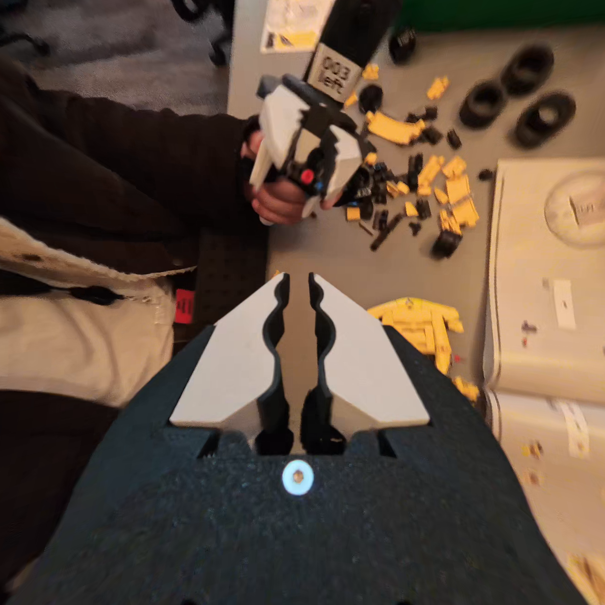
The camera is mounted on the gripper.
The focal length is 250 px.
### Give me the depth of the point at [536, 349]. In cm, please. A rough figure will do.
27 cm

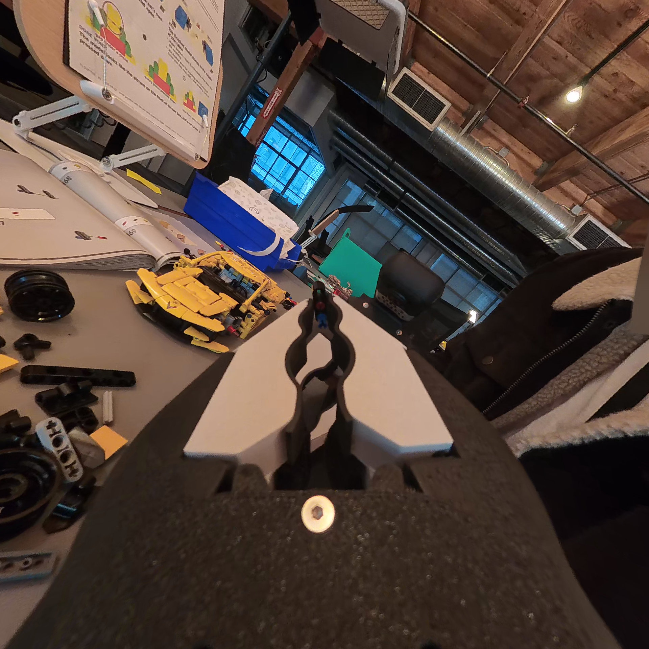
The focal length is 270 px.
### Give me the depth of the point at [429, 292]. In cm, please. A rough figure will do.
18 cm

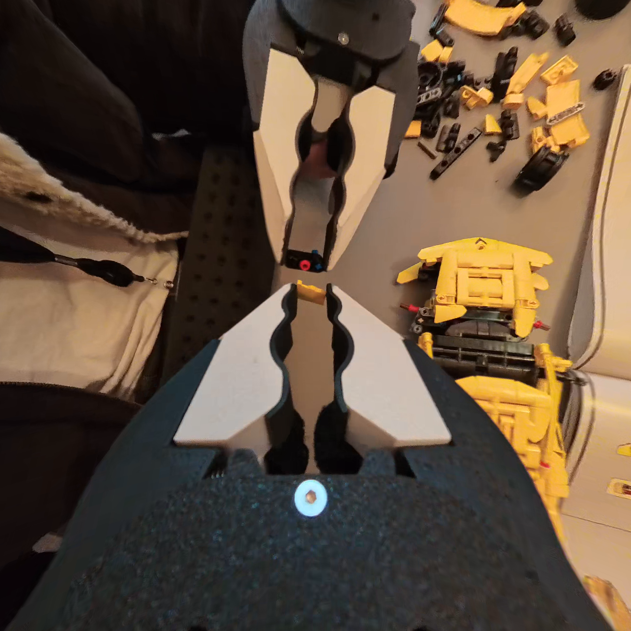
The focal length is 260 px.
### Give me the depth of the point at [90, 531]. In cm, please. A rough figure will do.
5 cm

